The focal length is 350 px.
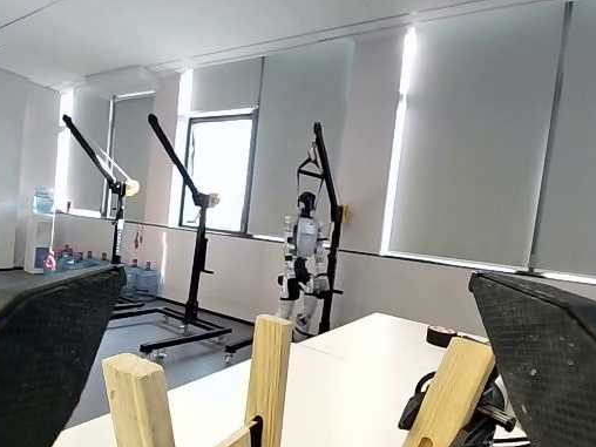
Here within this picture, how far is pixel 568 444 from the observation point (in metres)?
0.06

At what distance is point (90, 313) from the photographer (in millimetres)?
82

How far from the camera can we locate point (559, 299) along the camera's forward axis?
0.07 meters

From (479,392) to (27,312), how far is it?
0.31 metres

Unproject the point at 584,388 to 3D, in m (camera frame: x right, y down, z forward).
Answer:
(0.049, 0.028, 0.058)

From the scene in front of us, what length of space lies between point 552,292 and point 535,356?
13mm

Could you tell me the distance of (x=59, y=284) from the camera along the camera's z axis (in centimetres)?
7.3

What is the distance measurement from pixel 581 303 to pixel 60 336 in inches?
3.97

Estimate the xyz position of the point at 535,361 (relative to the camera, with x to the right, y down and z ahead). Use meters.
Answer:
(0.048, 0.028, 0.069)

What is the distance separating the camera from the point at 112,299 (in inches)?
3.60

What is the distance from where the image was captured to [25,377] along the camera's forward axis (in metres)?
0.07

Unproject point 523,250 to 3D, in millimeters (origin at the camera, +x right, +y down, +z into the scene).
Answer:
(1534, 185, 2383)

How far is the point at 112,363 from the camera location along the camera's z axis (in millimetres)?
192

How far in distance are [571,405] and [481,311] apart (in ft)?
0.10

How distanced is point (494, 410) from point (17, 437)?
337 mm

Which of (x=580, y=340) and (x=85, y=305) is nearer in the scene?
(x=580, y=340)

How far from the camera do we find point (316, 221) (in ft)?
7.72

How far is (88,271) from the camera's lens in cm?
8.5
